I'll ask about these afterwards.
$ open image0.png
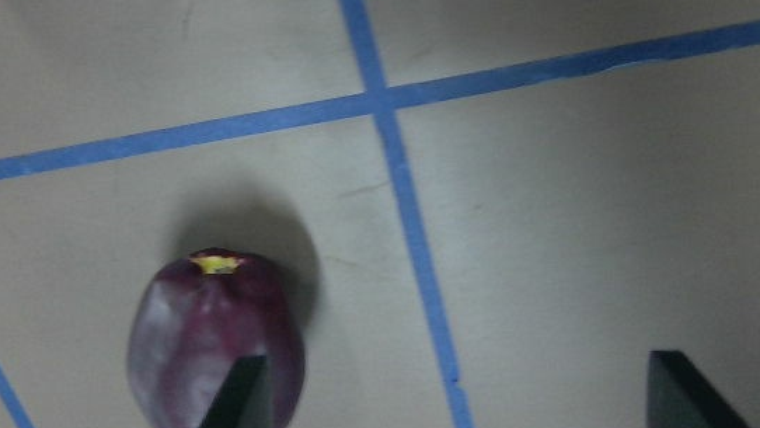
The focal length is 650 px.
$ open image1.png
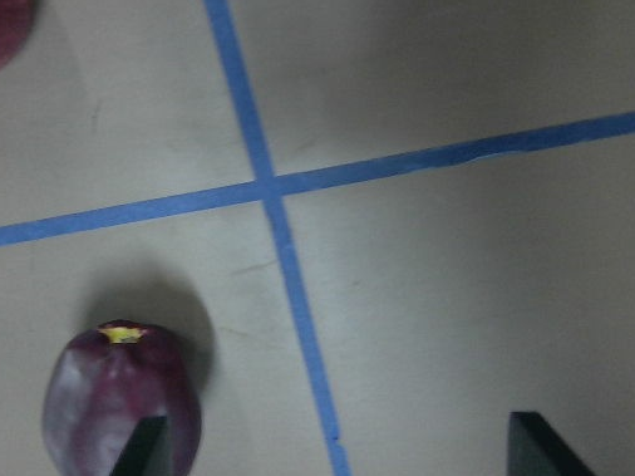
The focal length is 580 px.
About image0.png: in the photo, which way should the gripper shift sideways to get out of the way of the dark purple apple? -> right
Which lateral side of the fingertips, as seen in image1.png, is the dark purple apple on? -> left
